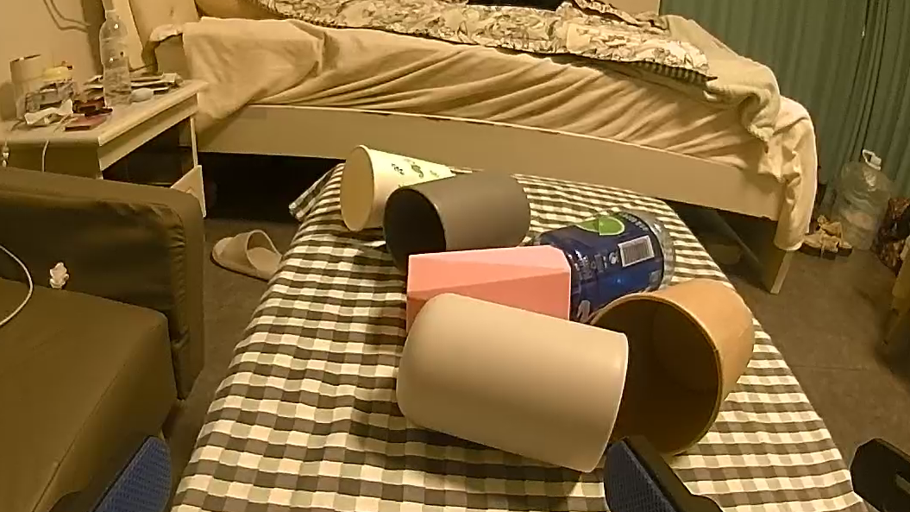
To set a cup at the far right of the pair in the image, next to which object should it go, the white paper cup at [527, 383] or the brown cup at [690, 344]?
the brown cup
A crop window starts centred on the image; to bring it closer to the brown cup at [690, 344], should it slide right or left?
right
